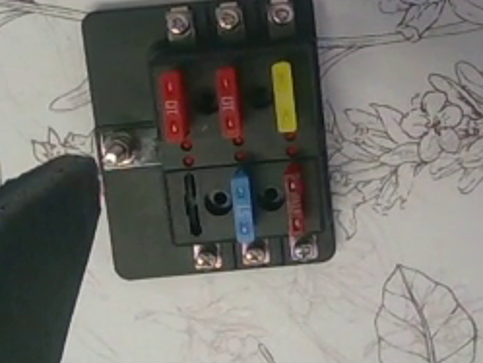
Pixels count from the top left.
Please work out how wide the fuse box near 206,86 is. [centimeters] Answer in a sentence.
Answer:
The true width of the fuse box near 206,86 is 7.1 centimeters.
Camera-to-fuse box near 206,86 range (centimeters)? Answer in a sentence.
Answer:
Seen from the camera, the fuse box near 206,86 lies at a depth of 21.7 centimeters.
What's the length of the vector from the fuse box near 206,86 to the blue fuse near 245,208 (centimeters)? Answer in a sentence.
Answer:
Taking depth into account, the fuse box near 206,86 and the blue fuse near 245,208 are 3.6 centimeters apart.
